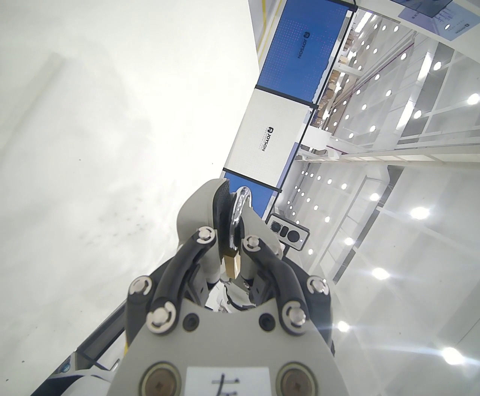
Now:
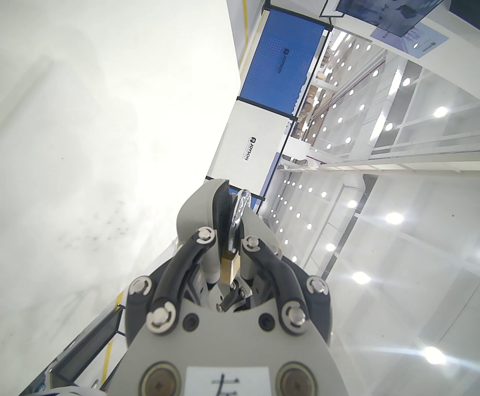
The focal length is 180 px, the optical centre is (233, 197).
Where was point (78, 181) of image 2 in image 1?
[97, 181]
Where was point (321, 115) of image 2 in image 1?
[344, 102]
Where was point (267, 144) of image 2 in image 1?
[285, 134]
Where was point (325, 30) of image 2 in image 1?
[349, 11]
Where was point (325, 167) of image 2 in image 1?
[347, 158]
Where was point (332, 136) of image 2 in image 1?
[355, 124]
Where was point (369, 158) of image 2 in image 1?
[395, 148]
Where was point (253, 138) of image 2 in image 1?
[271, 128]
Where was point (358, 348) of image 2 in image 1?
[373, 344]
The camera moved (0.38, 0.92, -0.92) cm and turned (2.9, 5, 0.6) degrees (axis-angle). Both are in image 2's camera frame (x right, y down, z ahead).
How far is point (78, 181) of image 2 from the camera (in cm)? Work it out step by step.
Match in image 1: (97, 181)
Lens distortion: too large to triangulate
Estimated depth ≈ 16.3 cm
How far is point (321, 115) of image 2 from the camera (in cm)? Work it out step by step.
Match in image 1: (344, 102)
Lens distortion: small
Without the rotation = (344, 102) rotated by (-2.9, -5, -0.6) degrees = (320, 116)
Shift in x = 320 − 321 = -1 px, too small to triangulate
Estimated depth ≈ 616.8 cm
